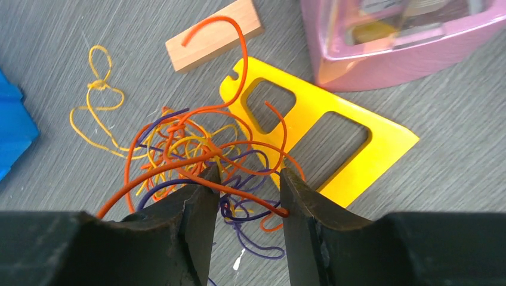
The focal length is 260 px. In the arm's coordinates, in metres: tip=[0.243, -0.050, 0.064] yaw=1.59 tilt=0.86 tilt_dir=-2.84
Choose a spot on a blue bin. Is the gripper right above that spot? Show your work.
Blue bin: at (18, 127)
Spot straight below the gripper: (268, 163)
Offset right in the image ~ -0.242 m
Offset up in the image ~ 0.025 m
Image right, in the arm's axes = (cos(yaw), sin(yaw)) = (cos(1.59), sin(1.59)) = (-0.019, 1.000)
Image up, in the arm's axes = (-sin(yaw), cos(yaw)) = (-1.000, -0.019)
Move = offset right * image right + offset up * image up = -0.242 * (-0.019, 1.000) + 0.025 * (-1.000, -0.019) = (-0.020, -0.242) m
Target = tip + move = (0.243, -0.050) + (-0.020, -0.242) = (0.223, -0.292) m
Distance to move = sqrt((-0.020)**2 + (-0.242)**2) = 0.243 m
Lined up (within 0.02 m)? 0.243 >= 0.02, so no
